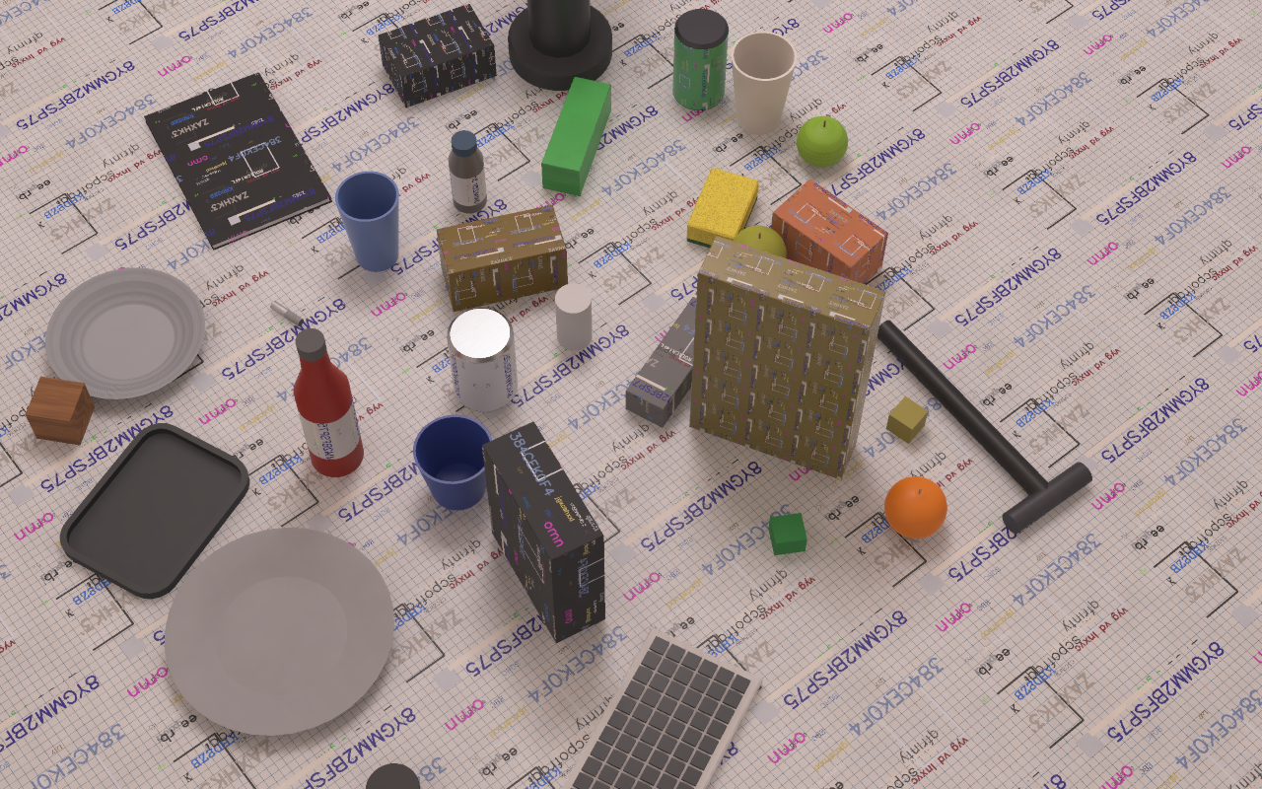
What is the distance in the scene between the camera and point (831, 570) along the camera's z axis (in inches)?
84.96

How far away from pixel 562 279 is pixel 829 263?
31.4cm

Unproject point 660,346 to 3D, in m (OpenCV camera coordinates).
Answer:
(0.033, -0.055, 2.265)

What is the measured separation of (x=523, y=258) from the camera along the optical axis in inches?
90.00

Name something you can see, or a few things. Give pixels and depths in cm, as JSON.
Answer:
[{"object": "bottle", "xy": [466, 173], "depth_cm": 234.9}]

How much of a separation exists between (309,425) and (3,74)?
0.75m

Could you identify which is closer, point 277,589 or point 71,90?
point 277,589

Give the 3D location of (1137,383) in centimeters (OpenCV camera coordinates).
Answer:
(58.4, -1.3, 228.9)

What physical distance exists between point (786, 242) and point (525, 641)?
58.6 centimetres

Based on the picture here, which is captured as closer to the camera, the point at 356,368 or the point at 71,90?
the point at 356,368

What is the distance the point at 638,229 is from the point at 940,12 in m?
0.53

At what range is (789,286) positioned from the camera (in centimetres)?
199.3

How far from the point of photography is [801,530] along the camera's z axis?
84.74 inches

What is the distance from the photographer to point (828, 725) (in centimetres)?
206.2

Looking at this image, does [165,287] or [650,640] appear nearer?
[650,640]

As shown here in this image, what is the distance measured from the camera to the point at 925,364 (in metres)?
2.27

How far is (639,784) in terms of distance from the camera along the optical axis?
6.590ft

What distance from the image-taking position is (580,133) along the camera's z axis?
2419mm
